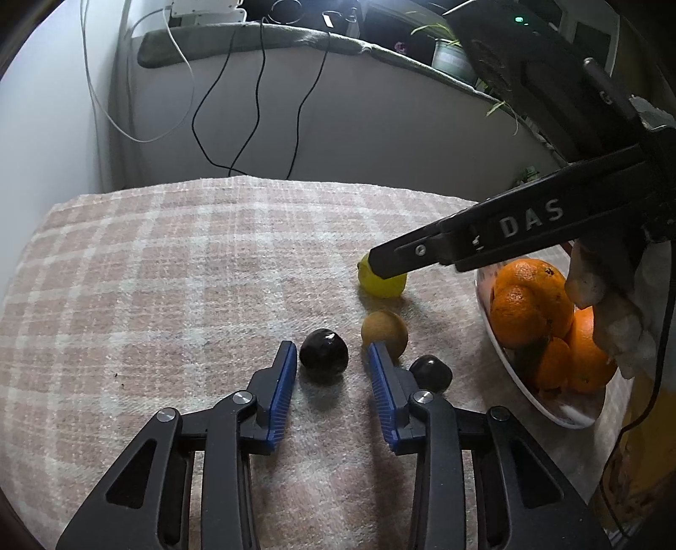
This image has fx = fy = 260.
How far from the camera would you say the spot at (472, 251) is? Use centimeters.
7.2 centimeters.
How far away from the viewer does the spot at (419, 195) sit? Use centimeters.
It's 30.7 centimeters away.
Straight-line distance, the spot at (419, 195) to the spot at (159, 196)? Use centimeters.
Around 29.5 centimeters, point to point.
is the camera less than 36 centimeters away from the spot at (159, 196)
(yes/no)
yes
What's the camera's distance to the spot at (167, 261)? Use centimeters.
The camera is 14.9 centimeters from the spot at (167, 261).
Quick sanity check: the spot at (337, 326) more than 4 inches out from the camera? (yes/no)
yes
